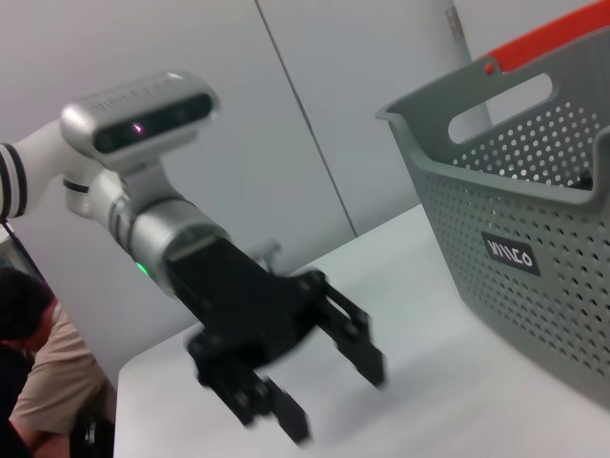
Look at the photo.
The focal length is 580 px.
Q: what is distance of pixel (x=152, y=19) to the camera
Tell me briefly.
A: In this image, the depth of pixel (x=152, y=19) is roughly 71.1 centimeters.
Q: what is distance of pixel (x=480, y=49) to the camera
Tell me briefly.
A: In this image, the depth of pixel (x=480, y=49) is roughly 79.1 centimeters.
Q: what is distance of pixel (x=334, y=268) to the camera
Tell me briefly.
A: In this image, the depth of pixel (x=334, y=268) is roughly 75.2 centimeters.
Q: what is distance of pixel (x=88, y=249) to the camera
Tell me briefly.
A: In this image, the depth of pixel (x=88, y=249) is roughly 74.5 centimeters.
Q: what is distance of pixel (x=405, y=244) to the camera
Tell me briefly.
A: In this image, the depth of pixel (x=405, y=244) is roughly 72.5 centimeters.
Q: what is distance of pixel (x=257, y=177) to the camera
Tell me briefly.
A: In this image, the depth of pixel (x=257, y=177) is roughly 79.3 centimeters.
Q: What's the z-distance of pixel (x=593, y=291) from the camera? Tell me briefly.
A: Seen from the camera, pixel (x=593, y=291) lies at a depth of 31.2 centimeters.
